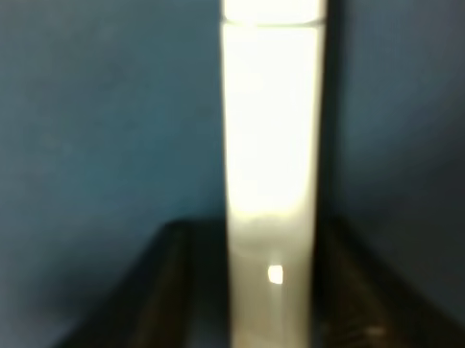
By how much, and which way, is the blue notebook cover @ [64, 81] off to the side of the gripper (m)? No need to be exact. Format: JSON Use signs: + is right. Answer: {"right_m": -0.03}
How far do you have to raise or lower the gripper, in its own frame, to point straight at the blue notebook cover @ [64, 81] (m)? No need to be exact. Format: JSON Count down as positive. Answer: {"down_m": -0.04}
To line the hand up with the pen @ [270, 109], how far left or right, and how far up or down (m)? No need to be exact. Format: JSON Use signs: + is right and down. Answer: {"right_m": 0.00, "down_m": -0.04}
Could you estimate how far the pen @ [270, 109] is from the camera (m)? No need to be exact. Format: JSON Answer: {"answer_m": 0.09}
